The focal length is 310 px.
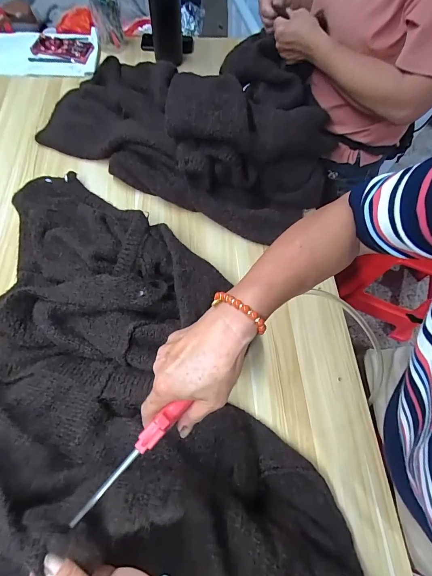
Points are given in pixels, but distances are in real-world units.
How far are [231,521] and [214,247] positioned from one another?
0.472 m

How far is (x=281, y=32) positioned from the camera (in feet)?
1.855

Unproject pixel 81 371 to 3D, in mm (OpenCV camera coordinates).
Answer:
(-211, 131, 486)

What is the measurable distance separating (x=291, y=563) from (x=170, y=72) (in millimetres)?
844

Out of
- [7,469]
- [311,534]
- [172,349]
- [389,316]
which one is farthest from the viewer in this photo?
[389,316]

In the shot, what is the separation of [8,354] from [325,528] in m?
0.567

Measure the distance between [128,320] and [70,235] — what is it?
0.211 metres

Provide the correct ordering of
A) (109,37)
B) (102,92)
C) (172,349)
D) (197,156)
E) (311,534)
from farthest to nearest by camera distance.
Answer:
(109,37), (102,92), (197,156), (311,534), (172,349)

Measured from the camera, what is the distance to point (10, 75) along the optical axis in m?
0.830

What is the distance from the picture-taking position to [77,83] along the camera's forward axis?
2.661ft

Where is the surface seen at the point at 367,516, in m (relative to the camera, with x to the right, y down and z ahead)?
(0.230, 0.347, 0.472)

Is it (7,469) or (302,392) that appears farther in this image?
(302,392)

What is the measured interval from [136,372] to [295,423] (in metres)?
0.276

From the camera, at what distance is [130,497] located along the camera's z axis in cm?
32.5

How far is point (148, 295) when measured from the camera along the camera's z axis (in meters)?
0.475

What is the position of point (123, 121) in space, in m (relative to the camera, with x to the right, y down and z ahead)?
(-0.212, -0.381, 0.711)

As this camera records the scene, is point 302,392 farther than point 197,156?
No

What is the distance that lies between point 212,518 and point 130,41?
3.835 feet

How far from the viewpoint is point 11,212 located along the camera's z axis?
625 mm

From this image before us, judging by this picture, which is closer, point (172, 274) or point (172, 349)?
point (172, 349)

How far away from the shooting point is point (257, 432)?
0.498m

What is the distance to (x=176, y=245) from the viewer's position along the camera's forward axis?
22.52 inches

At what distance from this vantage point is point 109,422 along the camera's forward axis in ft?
1.490
